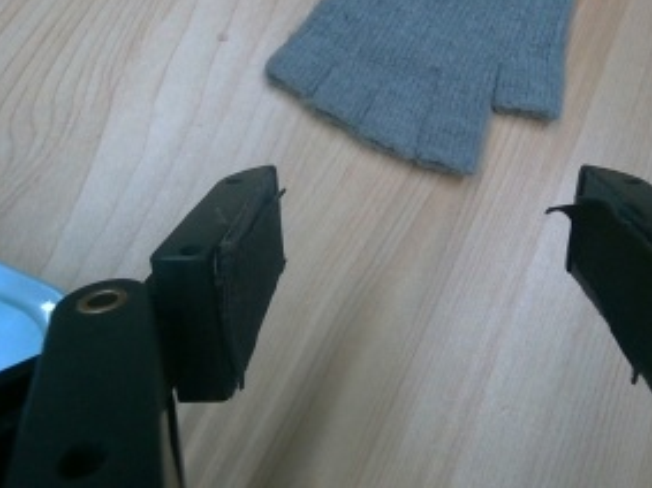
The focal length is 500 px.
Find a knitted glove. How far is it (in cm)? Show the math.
Pixel: (425, 44)
Endpoints: (312, 16), (563, 61)
Apparent size = sqrt((563 - 312)**2 + (61 - 16)**2) = 255 px
True size ~ 11.0 cm
Depth = focal length * true size / apparent size = 500 * 11.0 / 255 = 21.6 cm
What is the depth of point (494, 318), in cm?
18.4
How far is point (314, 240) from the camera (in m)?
0.184
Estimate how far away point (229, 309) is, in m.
0.076
